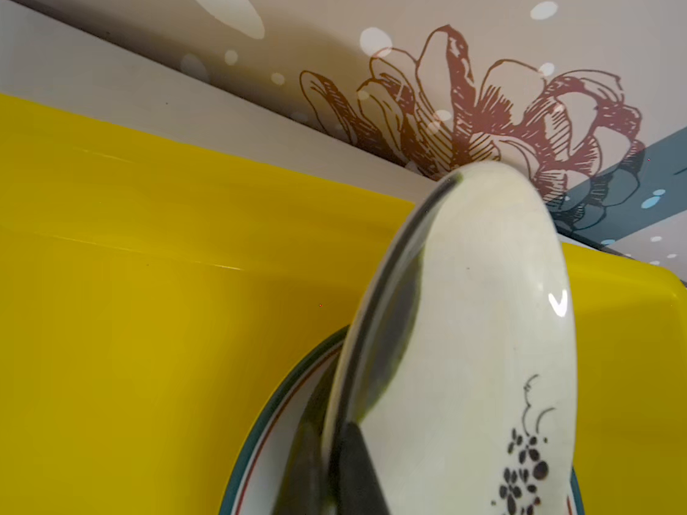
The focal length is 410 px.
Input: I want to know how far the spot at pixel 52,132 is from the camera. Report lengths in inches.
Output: 4.6
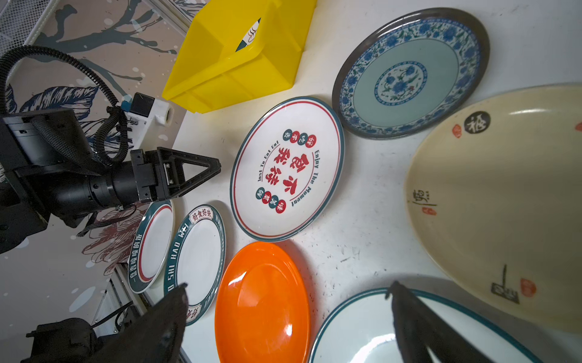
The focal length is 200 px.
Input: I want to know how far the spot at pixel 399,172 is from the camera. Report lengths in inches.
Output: 8.2
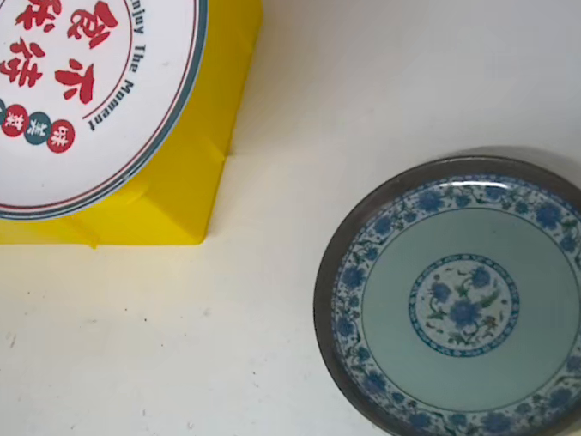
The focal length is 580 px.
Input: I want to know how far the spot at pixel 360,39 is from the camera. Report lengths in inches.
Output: 17.4
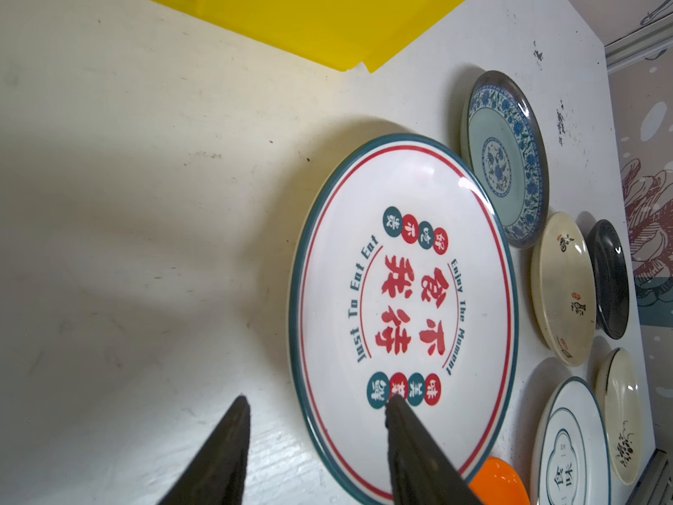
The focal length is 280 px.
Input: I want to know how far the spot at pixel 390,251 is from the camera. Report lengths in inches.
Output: 7.3
